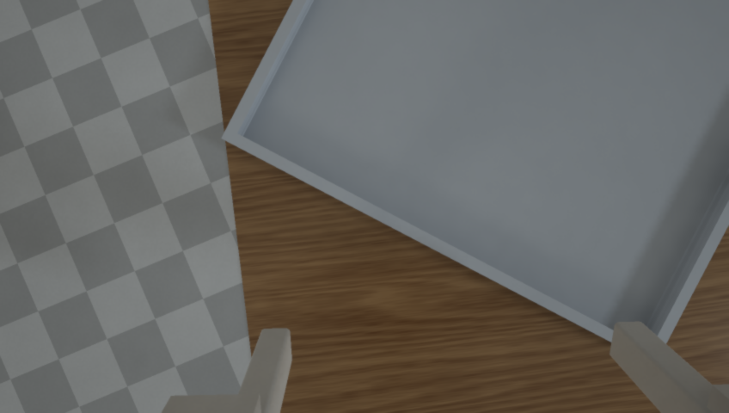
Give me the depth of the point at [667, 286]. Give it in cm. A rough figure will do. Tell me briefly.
Estimated at 16 cm.
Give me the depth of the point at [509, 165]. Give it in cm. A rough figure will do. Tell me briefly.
Estimated at 16 cm.
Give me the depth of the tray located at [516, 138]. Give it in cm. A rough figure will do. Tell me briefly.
Estimated at 16 cm.
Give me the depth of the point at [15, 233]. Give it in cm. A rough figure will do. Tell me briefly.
Estimated at 16 cm.
